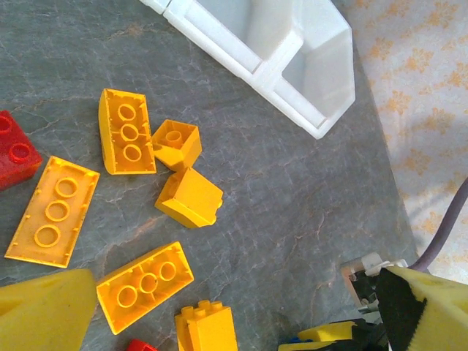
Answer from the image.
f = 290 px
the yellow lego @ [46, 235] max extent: 6 centimetres.
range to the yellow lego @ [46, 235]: 17 centimetres.
